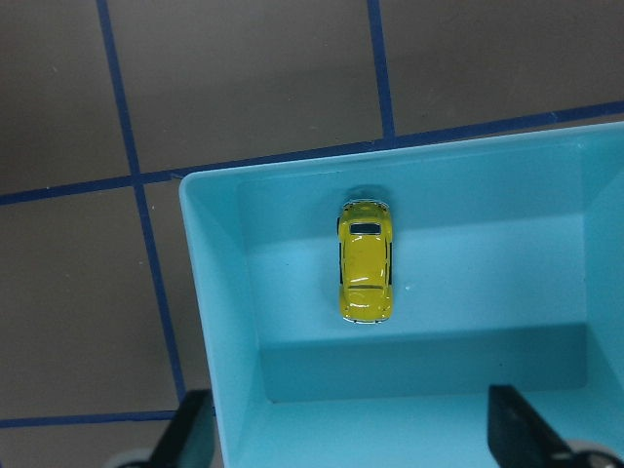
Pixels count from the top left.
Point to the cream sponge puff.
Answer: I don't see any cream sponge puff in this image.
